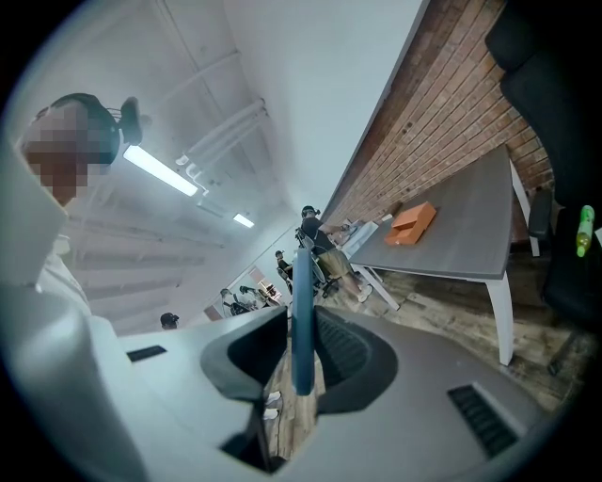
Input: quick check: pixel (279,228) or the orange box at (413,222) closer to cam?
Output: the orange box at (413,222)
Input: distance camera pixel (329,320)
Output: 0.09m
Input: Of pixel (339,214) and pixel (231,145), which sits deeper in the scene?
Output: pixel (339,214)
Input: Work out whether pixel (325,125) or pixel (293,137) is the more distant one.
Output: pixel (293,137)
Input: If I'm looking through this camera, how far away is pixel (347,239)?
Output: 2.20m
Input: Can you measure the orange box at (413,222) to pixel (347,239)?
Output: 1.59m
